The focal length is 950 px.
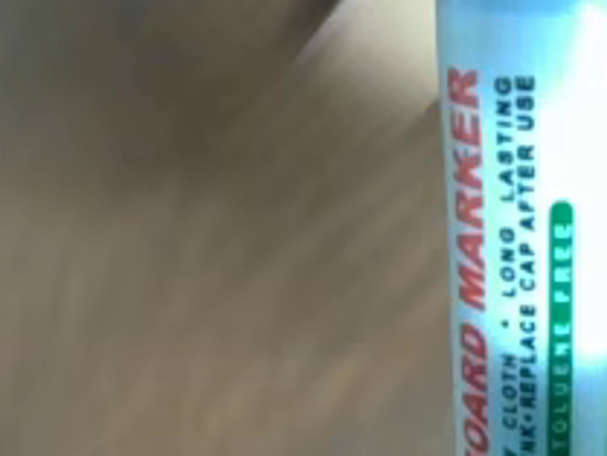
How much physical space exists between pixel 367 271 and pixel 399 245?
0.012 metres

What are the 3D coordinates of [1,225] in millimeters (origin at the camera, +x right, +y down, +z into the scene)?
(-87, 0, 310)

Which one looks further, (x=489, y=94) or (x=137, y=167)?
(x=137, y=167)

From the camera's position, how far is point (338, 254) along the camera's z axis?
0.283 metres

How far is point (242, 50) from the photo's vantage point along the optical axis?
29.4cm

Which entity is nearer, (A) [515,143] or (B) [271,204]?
(A) [515,143]

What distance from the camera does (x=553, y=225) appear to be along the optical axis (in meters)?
0.059

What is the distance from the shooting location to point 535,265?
60 mm

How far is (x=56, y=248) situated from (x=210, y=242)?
0.154ft

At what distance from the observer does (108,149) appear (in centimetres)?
30.3

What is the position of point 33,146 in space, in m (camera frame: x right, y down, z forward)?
(-0.077, -0.023, 0.309)

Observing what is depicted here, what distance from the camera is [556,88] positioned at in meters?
0.056

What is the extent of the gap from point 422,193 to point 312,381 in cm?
6.4

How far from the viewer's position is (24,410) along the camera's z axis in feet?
1.001

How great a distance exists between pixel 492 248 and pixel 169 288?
0.788 ft

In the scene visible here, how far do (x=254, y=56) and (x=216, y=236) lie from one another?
5.4 cm

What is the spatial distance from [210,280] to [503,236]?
0.773 feet

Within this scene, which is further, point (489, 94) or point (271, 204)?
point (271, 204)

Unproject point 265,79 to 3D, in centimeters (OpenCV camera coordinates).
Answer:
(-0.9, -4.3, 29.1)

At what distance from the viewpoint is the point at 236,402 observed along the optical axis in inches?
11.34

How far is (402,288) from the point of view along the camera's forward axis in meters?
0.277
